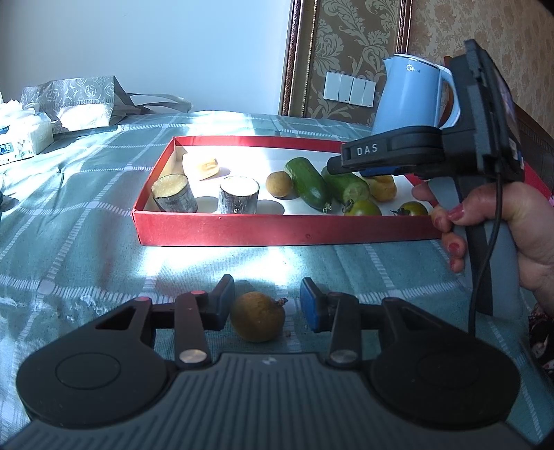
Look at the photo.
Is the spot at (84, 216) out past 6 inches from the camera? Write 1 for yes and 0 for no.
1
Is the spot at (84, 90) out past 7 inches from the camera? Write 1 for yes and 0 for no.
1
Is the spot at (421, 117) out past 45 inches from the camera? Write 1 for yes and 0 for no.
0
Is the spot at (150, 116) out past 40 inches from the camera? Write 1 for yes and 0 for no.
0
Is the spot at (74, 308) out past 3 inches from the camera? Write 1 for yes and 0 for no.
1
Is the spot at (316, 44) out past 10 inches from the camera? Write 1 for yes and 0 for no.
1
